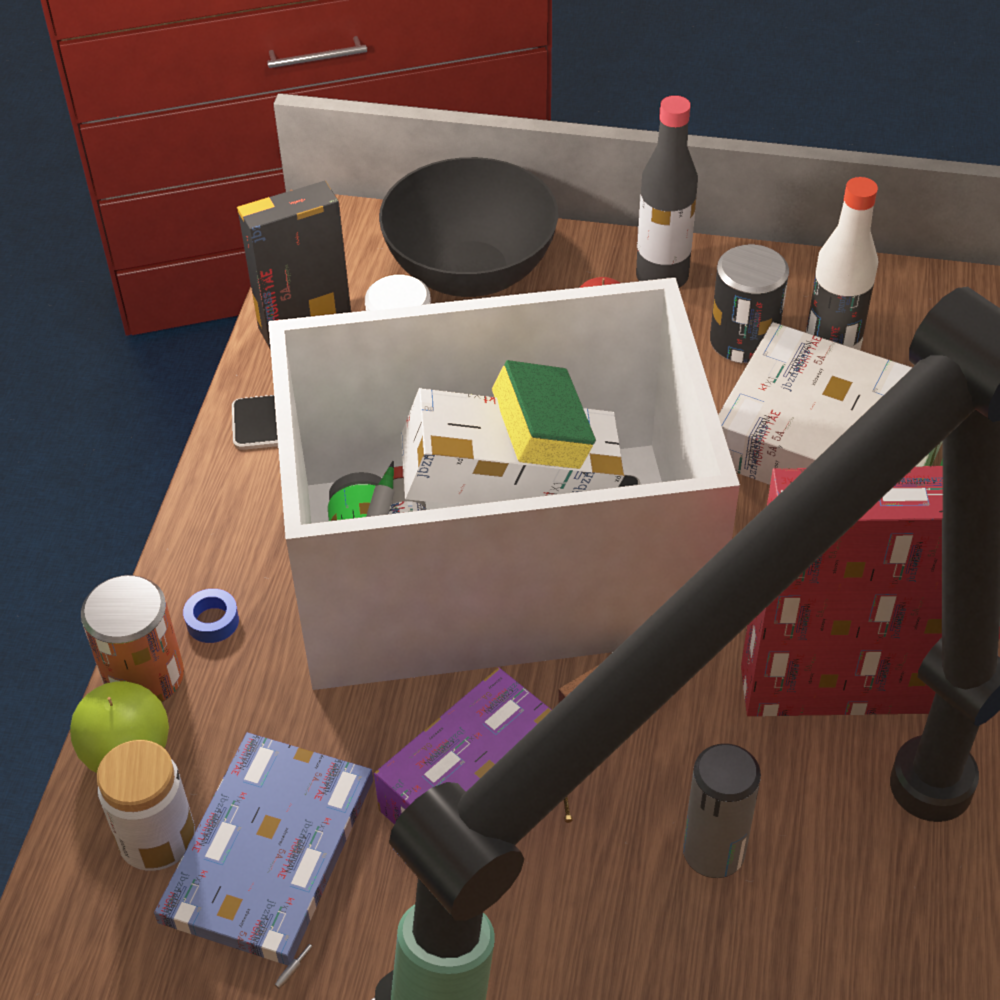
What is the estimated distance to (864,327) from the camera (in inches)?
69.72

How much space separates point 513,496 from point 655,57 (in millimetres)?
2116

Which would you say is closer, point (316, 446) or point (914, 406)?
point (914, 406)

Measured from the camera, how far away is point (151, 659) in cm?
149.0

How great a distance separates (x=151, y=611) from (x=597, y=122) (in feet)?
6.78

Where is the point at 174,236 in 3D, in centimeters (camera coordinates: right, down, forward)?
(-53.6, -43.4, 278.3)

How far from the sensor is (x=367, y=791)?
1477 mm

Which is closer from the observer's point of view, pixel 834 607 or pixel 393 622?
pixel 834 607

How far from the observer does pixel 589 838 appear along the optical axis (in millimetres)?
1448

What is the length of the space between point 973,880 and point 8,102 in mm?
2636

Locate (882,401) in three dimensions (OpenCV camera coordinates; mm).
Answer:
(218, -56, 961)

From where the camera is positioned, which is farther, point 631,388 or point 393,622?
point 631,388

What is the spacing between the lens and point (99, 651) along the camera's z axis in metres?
1.48

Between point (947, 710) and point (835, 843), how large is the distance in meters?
0.17

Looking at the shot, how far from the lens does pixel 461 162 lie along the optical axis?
1928 millimetres

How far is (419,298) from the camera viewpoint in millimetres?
1712

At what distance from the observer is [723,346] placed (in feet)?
5.93
